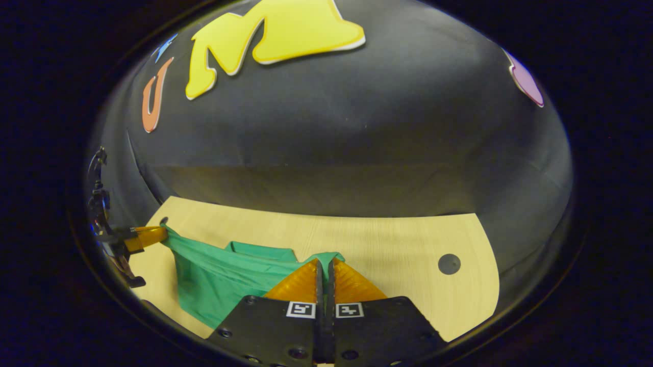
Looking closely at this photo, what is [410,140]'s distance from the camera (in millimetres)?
186

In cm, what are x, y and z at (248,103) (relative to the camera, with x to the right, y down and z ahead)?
(-11.3, -13.8, 18.5)

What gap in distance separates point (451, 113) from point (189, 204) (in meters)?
0.735

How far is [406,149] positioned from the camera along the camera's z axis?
198 mm

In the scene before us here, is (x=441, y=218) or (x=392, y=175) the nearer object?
(x=392, y=175)

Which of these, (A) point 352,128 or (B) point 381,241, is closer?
(A) point 352,128

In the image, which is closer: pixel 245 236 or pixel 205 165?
pixel 205 165

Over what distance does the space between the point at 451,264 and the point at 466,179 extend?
187 mm

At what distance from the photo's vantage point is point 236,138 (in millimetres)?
228

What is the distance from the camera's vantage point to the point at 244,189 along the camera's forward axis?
0.328m

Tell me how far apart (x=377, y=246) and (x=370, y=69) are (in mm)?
322

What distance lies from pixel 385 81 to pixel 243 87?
0.628 feet

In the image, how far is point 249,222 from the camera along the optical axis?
1.194 ft

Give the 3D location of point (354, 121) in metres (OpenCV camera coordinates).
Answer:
(0.032, -0.092, 0.181)

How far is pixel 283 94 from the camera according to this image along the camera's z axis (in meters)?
0.171

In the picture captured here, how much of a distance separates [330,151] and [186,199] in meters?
0.600

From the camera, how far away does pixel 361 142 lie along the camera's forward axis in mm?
203

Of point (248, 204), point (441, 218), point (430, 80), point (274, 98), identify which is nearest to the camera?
point (430, 80)

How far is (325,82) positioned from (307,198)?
0.234 metres

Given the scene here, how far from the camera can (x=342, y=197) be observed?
0.298m

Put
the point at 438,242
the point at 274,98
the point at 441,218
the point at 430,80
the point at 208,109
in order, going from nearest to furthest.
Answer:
the point at 430,80
the point at 274,98
the point at 208,109
the point at 438,242
the point at 441,218

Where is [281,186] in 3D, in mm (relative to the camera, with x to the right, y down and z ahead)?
(-87, -2, 299)

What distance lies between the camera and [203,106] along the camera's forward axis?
19.6 centimetres
